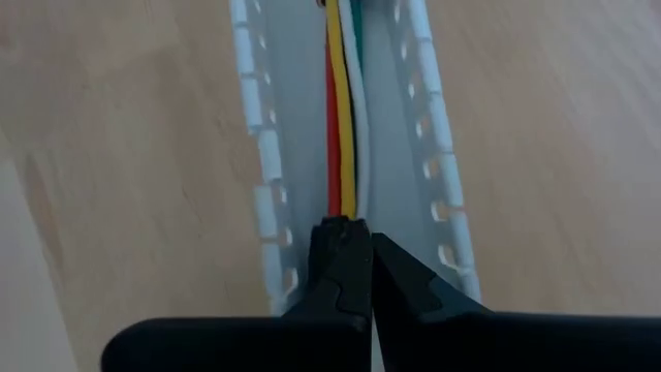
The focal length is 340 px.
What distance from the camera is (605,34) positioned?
0.124m

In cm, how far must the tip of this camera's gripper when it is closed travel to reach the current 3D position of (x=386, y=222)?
1.7

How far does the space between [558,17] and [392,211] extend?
0.321 feet

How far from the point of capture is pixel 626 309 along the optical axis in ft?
0.369

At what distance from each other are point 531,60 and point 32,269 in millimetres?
213

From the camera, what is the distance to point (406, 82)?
125mm

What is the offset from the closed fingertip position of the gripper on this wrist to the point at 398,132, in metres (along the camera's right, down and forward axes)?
(0.014, -0.039, 0.017)

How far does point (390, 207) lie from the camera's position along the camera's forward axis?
0.404 feet

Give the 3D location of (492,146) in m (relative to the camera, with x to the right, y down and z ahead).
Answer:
(0.059, -0.015, 0.123)

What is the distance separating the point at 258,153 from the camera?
0.131m

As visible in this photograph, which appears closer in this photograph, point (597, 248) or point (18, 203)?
point (597, 248)

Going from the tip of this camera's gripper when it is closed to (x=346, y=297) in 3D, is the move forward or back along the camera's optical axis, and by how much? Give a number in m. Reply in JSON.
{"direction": "back", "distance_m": 0.045}

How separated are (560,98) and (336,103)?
8.3 centimetres

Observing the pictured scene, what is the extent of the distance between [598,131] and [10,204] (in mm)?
232

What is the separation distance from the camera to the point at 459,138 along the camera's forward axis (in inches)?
4.91

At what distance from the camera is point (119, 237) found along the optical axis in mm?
133

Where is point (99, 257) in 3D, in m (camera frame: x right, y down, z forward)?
(-0.093, 0.028, 0.133)

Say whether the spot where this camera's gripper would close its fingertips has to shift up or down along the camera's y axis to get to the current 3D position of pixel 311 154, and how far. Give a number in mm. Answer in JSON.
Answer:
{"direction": "up", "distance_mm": 31}

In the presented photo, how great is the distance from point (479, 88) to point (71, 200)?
0.169 meters

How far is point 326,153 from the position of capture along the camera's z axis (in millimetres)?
126

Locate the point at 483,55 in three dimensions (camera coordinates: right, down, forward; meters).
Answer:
(0.058, -0.051, 0.128)

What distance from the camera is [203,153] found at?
0.134 metres

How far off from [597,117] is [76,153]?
204 mm

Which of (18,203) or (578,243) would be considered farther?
(18,203)
